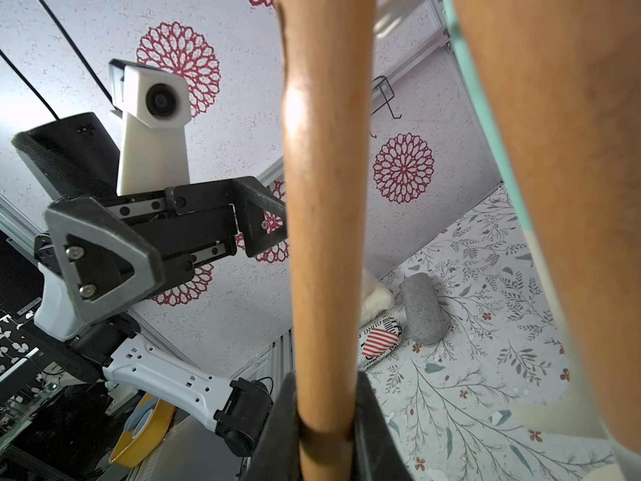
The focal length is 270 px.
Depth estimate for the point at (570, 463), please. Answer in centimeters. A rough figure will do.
27
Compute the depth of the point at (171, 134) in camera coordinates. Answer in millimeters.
192
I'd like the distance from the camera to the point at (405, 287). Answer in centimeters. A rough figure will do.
57
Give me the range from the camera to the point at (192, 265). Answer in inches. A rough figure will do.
8
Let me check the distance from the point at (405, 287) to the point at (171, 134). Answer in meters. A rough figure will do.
0.50
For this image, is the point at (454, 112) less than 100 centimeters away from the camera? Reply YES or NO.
YES
